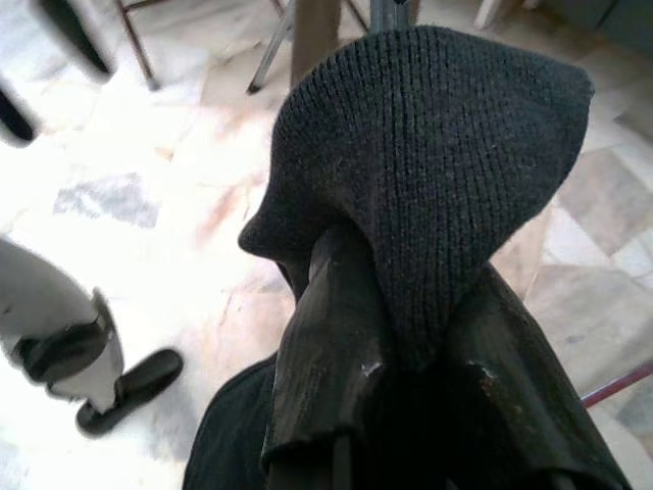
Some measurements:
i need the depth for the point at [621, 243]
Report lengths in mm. Roughly 903 millimeters from the viewpoint.
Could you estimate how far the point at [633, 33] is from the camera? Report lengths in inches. Around 35.6 inches.
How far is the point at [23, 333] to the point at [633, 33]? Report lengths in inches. About 47.4 inches apart.
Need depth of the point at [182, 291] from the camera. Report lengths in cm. It's roughly 81.4 centimeters from the lens.
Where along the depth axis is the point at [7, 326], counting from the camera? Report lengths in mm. 343 millimeters or so.
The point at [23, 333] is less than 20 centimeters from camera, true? no
